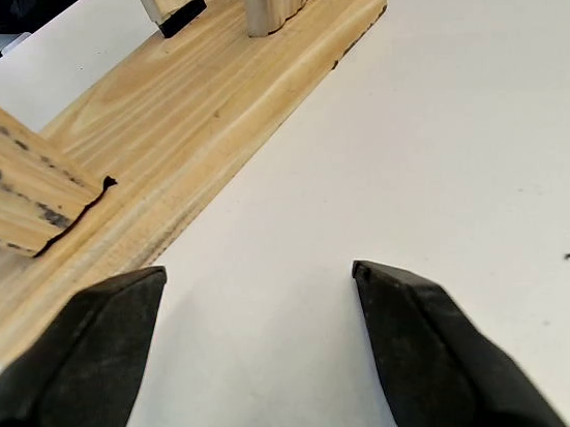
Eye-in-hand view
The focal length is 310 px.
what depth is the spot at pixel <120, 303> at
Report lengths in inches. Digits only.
2.8
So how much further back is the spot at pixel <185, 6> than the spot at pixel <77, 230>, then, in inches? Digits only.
3.9
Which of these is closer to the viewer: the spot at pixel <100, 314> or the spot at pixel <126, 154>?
spot at pixel <100, 314>
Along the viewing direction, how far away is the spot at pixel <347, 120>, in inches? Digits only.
5.9
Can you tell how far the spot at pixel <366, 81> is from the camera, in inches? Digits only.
6.4
